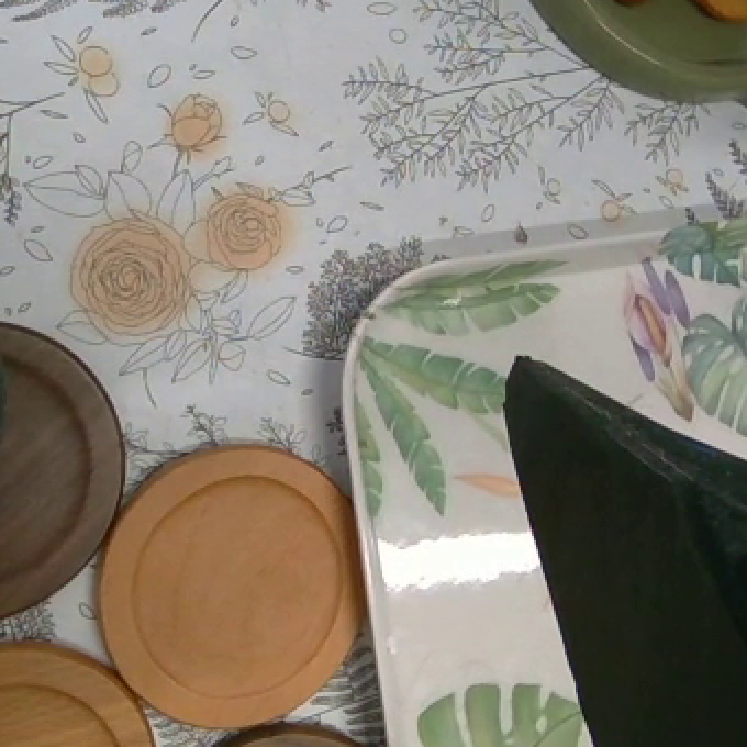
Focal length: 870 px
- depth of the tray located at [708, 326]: 33.3 centimetres.
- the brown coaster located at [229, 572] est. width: 8.6 centimetres.
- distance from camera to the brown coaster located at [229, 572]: 27.6 centimetres.
